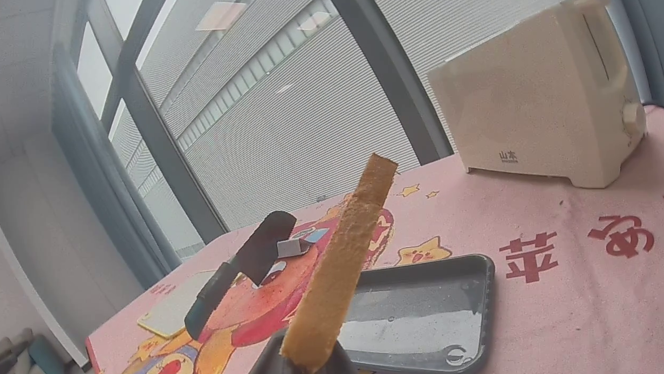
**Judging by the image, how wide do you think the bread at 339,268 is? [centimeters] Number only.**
1.1

